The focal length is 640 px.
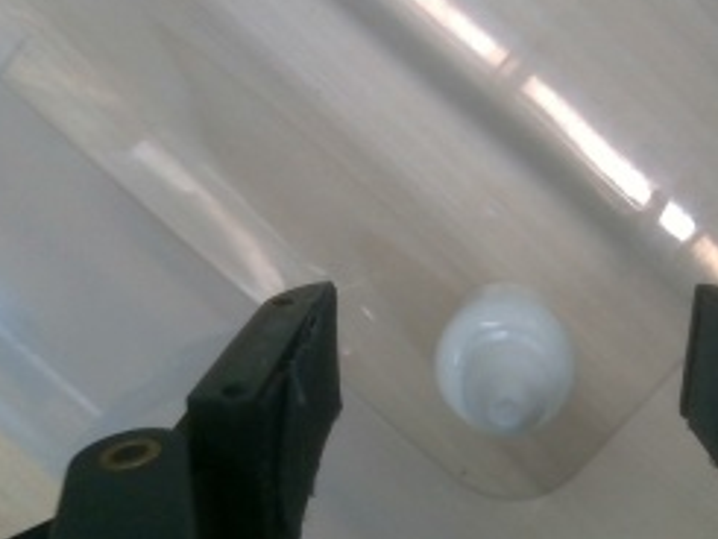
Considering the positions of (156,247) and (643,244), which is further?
(156,247)

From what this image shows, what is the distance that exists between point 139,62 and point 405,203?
0.092 meters

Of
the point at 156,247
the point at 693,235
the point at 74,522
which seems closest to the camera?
the point at 74,522

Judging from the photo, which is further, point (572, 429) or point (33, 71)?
point (33, 71)

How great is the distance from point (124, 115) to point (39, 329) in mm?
73

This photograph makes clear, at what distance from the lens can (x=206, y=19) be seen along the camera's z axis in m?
0.201

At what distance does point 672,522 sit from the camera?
183mm

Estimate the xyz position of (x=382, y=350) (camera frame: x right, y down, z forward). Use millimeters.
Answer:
(8, 25, 196)

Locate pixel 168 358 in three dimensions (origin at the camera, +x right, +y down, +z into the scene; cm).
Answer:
(-5.8, 2.8, 20.9)

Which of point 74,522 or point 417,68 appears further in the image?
point 417,68

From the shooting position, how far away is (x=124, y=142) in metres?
0.208

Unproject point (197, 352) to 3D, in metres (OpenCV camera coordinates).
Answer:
(-0.049, 0.026, 0.208)

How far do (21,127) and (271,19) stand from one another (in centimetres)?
8.5

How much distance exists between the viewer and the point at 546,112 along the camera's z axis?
0.183 meters

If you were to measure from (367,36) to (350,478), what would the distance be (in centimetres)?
13.5

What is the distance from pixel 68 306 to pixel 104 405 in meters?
0.033

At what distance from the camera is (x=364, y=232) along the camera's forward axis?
195 mm

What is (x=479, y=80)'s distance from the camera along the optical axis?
18.6 cm

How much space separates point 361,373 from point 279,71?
0.310 ft

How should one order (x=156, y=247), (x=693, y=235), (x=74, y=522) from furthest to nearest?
(x=156, y=247) → (x=693, y=235) → (x=74, y=522)

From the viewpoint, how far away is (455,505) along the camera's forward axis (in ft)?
0.640

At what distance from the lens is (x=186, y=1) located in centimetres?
20.2

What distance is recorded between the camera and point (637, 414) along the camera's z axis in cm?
18.3
